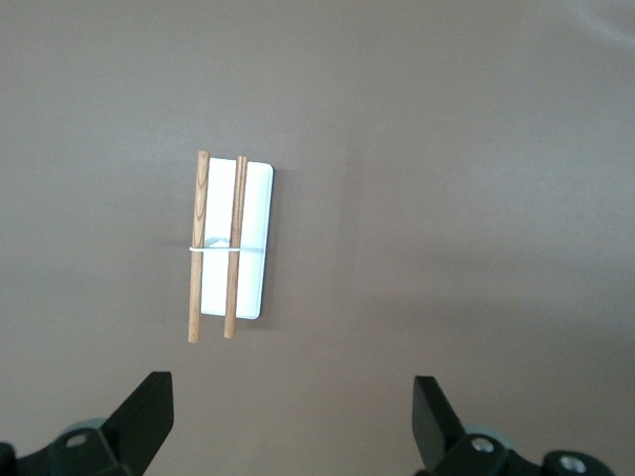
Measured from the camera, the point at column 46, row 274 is 646 mm away.
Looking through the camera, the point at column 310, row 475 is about 663 mm away.
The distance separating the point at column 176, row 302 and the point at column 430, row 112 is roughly 486 mm.
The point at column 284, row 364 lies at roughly 647 mm from the camera.
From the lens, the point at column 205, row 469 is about 669 mm away.
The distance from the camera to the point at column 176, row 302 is 644 mm.
